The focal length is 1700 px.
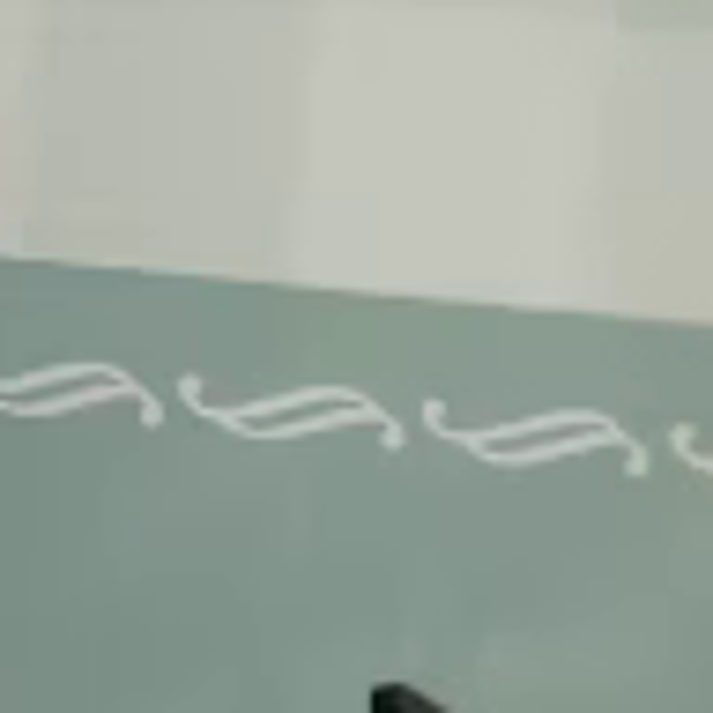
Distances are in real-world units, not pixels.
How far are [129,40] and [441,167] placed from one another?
4.8cm

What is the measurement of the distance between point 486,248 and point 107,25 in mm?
63

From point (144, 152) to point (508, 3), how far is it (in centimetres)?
5.5

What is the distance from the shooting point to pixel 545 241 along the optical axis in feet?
0.82

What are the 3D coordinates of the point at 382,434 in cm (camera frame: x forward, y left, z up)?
(25.6, -0.4, -1.2)

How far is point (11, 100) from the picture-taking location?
0.24 metres

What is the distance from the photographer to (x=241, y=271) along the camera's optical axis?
0.820 feet

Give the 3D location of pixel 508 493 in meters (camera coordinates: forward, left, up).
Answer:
(0.258, -0.022, -0.021)

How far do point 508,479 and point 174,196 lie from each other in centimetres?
6.5

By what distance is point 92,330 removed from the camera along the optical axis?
25.2 cm

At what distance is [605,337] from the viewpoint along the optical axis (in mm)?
253

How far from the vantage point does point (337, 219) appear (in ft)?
0.81

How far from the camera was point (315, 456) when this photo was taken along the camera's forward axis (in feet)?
0.84

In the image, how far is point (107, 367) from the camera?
9.98 inches

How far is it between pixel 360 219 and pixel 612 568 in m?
0.07

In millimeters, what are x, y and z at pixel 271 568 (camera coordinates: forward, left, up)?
(261, 13, -33)

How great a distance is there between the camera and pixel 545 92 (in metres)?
0.24

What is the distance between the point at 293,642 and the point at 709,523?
6.5 cm
